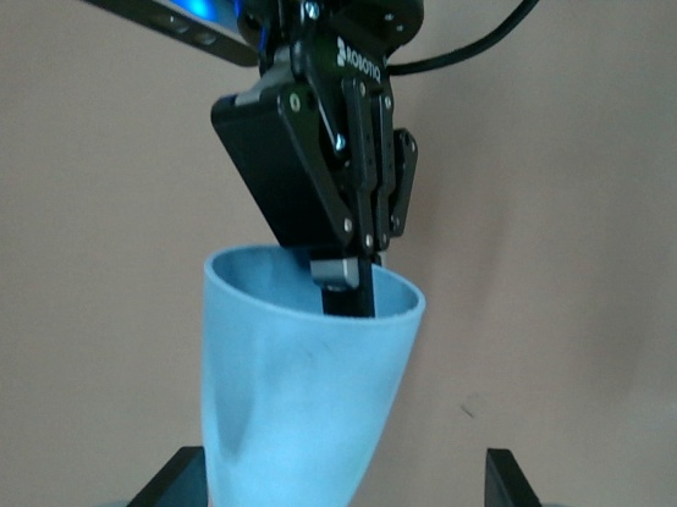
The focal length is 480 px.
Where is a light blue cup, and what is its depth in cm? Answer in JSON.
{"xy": [302, 381], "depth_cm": 17.2}
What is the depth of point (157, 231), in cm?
50.6
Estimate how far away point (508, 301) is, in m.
0.515
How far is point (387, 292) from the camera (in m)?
0.218
